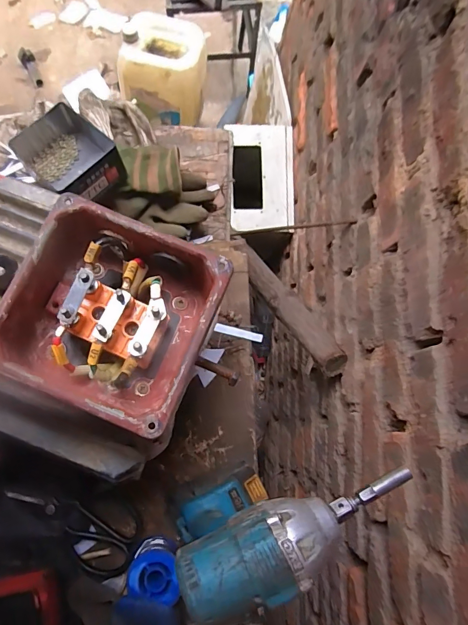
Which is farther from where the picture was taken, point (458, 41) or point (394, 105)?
point (394, 105)

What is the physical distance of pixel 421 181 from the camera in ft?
1.758

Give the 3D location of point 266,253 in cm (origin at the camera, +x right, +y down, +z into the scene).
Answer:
(8.9, -16.9, 119.0)

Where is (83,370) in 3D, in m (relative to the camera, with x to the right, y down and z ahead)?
(-0.103, 0.041, 0.239)

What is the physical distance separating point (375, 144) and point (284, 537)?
634 millimetres

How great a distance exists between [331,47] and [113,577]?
1092 mm

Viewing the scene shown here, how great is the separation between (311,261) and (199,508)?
0.677 metres

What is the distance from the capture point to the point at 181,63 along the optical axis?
50.78 inches

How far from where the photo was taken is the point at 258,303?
1.302 meters

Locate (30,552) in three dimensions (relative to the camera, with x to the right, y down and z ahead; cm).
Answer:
(-25.7, 30.5, 41.4)

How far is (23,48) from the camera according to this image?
6.005ft

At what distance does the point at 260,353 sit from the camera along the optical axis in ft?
4.266

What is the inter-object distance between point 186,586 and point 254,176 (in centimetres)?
121.7

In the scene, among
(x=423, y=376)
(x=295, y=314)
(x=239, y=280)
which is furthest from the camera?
(x=295, y=314)

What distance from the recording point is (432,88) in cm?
53.6

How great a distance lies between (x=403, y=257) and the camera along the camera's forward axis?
1.822 ft

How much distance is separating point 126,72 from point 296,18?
0.554 meters

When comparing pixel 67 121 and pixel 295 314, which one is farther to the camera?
pixel 295 314

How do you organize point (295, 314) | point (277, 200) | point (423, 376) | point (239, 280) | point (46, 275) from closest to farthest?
point (46, 275), point (423, 376), point (239, 280), point (295, 314), point (277, 200)

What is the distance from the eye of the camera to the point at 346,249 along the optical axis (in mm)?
737

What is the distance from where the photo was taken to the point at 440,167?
1.662ft

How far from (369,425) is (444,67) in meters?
0.474

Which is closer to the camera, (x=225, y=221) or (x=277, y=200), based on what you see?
(x=225, y=221)
